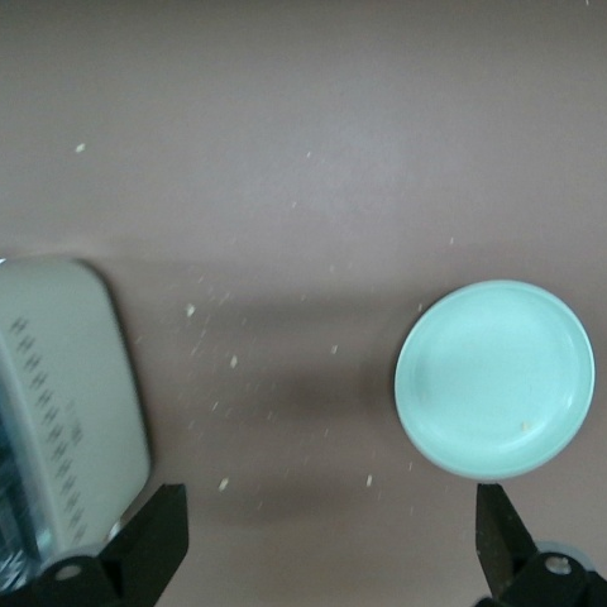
Question: Tell the distance of the fingers tips to the pale green plate @ (495, 378).
Answer: 36.1 cm

Question: How far left/right must the TCP travel to sit in line with the toaster @ (44, 405)?
Answer: left by 21.0 cm

Question: Report the distance the toaster @ (44, 405) lies ahead of the fingertips along the gripper's heading.
Answer: 16.9 cm

